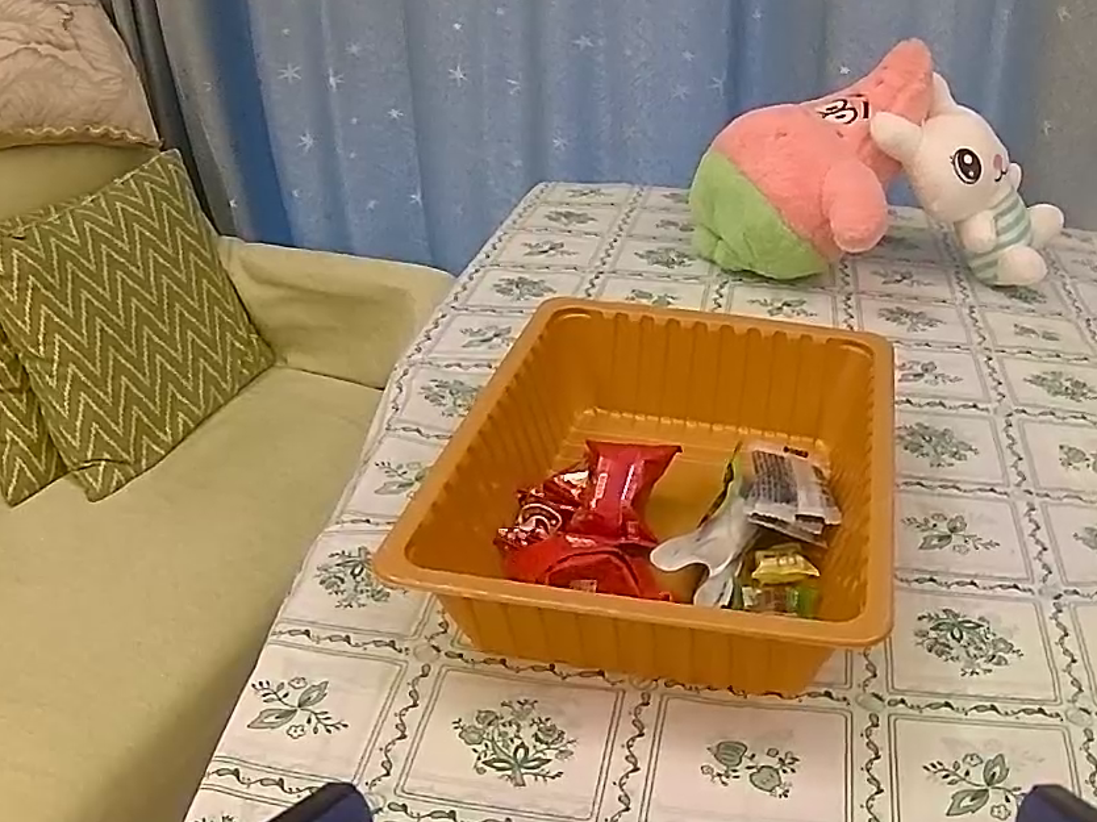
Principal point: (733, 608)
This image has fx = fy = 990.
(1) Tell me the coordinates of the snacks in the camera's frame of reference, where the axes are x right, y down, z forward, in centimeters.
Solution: (-3.7, -3.3, 50.0)
